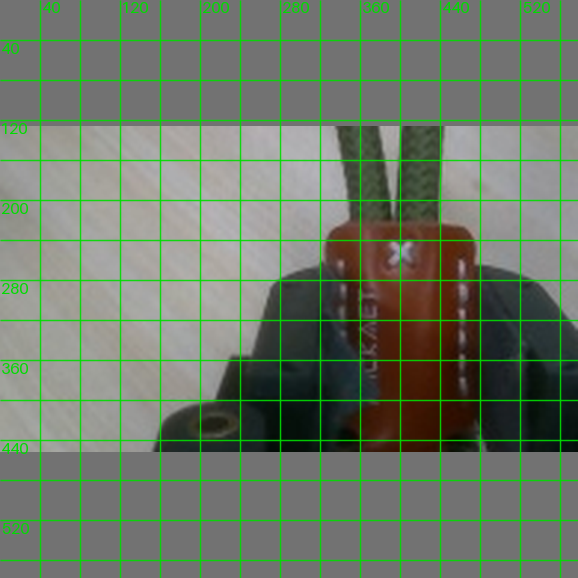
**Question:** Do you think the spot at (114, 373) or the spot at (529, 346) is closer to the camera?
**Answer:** Of the spot at (529, 346) and the spot at (114, 373), the one nearer the lens is the spot at (529, 346).

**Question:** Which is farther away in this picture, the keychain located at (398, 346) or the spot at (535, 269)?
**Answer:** Checking the keychain located at (398, 346) against the spot at (535, 269), the farther from the camera turns out to be the spot at (535, 269).

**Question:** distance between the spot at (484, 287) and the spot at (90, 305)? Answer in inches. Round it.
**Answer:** The distance separating the spot at (484, 287) and the spot at (90, 305) is roughly 4 inches.

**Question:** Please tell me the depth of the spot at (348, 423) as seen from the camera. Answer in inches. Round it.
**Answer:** The photo places the spot at (348, 423) at a depth of 3 inches.

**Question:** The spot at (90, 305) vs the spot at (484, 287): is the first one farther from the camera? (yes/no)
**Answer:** yes

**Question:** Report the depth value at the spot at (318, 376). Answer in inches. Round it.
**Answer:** The photo places the spot at (318, 376) at a depth of 3 inches.

